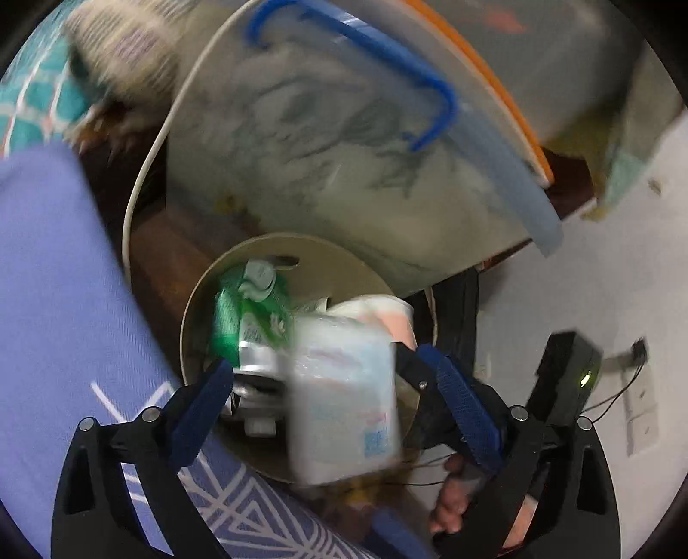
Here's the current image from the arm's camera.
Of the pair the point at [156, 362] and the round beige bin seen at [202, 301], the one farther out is the round beige bin seen at [202, 301].
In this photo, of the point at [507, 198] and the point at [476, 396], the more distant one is the point at [507, 198].
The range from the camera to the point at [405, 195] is 206 millimeters.
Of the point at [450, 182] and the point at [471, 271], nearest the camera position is the point at [450, 182].
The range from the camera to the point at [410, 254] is 257 millimeters.
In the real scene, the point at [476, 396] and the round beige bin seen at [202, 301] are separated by 162 millimeters, point to point.
